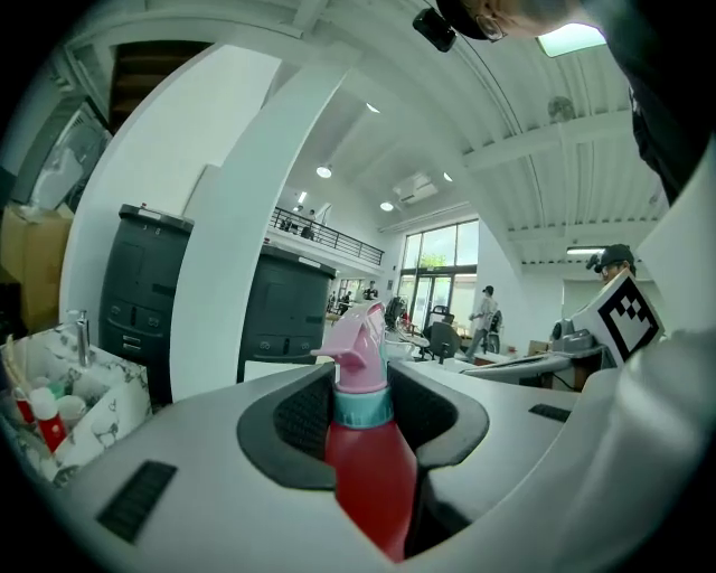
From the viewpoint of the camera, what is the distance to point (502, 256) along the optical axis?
4027 millimetres

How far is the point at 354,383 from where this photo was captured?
0.267ft

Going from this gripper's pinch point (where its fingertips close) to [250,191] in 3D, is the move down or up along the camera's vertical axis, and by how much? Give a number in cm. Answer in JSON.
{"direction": "up", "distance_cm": 35.2}

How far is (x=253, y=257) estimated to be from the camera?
0.470 m

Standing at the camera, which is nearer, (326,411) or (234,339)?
(326,411)

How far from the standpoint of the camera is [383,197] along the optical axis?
21.560 feet

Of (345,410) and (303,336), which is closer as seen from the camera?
(345,410)

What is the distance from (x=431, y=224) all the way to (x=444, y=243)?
39.19 inches

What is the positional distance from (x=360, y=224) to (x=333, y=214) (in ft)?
4.267

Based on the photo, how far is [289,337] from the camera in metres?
0.856

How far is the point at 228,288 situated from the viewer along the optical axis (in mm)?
433

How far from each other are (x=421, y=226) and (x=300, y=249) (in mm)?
4909

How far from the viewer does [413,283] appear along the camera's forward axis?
262.98 inches

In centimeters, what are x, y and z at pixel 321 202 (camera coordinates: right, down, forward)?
(-153.7, -334.7, 633.7)

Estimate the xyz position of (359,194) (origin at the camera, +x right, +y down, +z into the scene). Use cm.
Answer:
(-0.4, -391.1, 677.1)

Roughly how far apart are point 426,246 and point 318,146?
5.432 m

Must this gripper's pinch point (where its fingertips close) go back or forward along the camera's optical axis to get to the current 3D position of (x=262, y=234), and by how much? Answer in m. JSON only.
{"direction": "forward", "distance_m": 0.373}

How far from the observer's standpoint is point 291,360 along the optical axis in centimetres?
86.6

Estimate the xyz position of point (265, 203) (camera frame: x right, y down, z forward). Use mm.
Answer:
(-306, -266, 478)

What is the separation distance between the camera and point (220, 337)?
419 millimetres

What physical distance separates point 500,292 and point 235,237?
562.3cm

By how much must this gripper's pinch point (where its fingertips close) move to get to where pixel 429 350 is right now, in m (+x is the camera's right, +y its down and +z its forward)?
(0.978, 0.889, 2.111)

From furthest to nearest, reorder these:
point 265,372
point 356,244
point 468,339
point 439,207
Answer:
point 356,244
point 439,207
point 468,339
point 265,372

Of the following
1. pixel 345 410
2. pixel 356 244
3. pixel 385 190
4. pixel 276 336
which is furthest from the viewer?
pixel 356 244

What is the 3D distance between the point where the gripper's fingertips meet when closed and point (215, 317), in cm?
53.5

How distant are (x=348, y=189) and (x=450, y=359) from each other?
6988 millimetres
